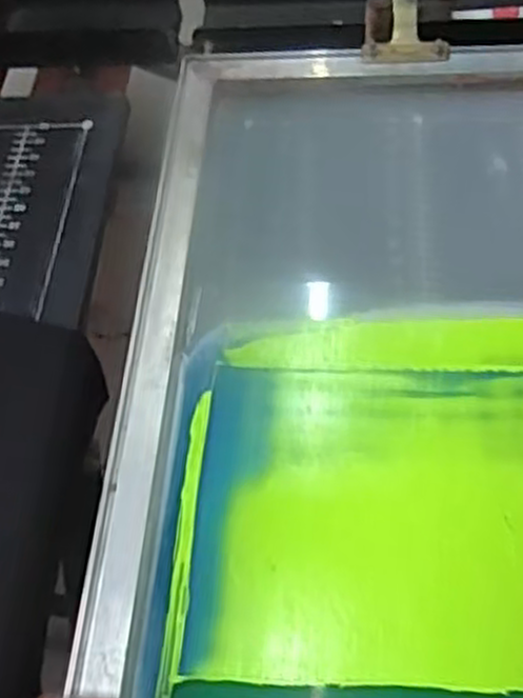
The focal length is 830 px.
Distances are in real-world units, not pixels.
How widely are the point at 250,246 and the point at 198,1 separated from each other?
1.048 ft

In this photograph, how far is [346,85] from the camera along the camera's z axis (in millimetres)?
767

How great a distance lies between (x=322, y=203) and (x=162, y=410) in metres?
0.238

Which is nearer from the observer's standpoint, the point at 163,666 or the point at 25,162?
the point at 163,666

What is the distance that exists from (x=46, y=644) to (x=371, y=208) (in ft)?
1.398

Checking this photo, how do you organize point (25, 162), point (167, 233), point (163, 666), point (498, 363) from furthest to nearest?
1. point (25, 162)
2. point (167, 233)
3. point (498, 363)
4. point (163, 666)

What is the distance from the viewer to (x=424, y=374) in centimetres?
63.0

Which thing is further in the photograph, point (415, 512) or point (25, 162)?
point (25, 162)

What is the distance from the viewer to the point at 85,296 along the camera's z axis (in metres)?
0.710

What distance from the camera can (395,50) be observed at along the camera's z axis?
76.1 centimetres

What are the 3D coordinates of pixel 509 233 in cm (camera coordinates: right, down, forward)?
(20.8, -9.7, 68.2)

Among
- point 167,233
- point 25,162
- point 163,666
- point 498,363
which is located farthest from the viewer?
point 25,162

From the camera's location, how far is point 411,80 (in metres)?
0.753

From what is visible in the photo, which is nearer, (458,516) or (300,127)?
(458,516)

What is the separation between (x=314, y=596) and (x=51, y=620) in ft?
0.659

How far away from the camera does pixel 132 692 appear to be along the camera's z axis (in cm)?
55.0

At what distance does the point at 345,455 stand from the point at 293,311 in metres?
0.133

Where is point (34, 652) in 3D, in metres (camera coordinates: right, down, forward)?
(-0.160, 0.213, 0.623)

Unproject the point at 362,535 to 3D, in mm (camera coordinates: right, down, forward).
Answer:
(70, 126, 582)

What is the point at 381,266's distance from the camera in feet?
2.268

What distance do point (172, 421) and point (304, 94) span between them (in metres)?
0.340

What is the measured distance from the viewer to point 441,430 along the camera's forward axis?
0.607 meters

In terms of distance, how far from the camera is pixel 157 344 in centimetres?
65.1
